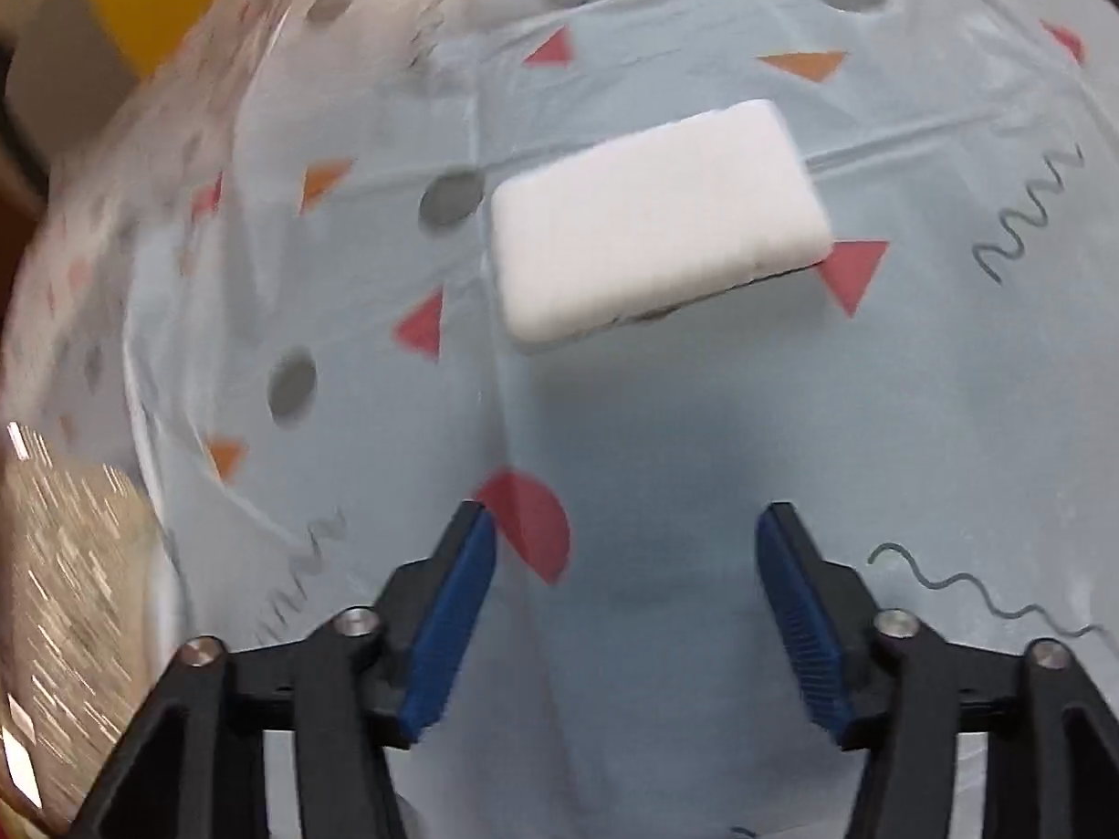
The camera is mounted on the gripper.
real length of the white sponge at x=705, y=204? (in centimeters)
Along its longest axis, the white sponge at x=705, y=204 measures 9.3 cm.
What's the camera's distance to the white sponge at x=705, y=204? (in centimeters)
The white sponge at x=705, y=204 lies at roughly 15.3 cm from the camera.
